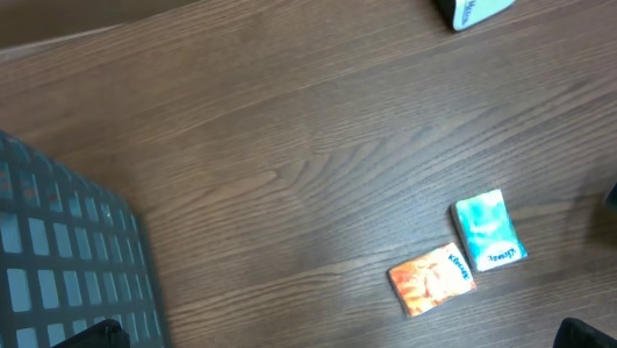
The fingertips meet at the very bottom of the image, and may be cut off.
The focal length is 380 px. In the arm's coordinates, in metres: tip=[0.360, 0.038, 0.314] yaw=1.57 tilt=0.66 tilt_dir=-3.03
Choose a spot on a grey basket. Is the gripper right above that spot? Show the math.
Grey basket: pixel (54, 271)
Spot straight below the gripper: (351, 297)
Gap right in the picture ≈ -0.197 m
Gap up in the picture ≈ 0.021 m
Picture right, in the arm's axes = (cos(yaw), sin(yaw)) = (cos(1.57), sin(1.57)) = (0.001, 1.000)
Picture up, in the arm's axes = (-sin(yaw), cos(yaw)) = (-1.000, 0.001)
Move = gap right · picture right + gap up · picture up = -0.197 · (0.001, 1.000) + 0.021 · (-1.000, 0.001) = (-0.021, -0.197) m
Target = tip + move = (0.360, 0.038) + (-0.021, -0.197) = (0.339, -0.159) m
Length of the move = √((-0.021)² + (-0.197)²) = 0.198 m
Lined up (within 0.02 m)? 0.198 ≥ 0.02, so no
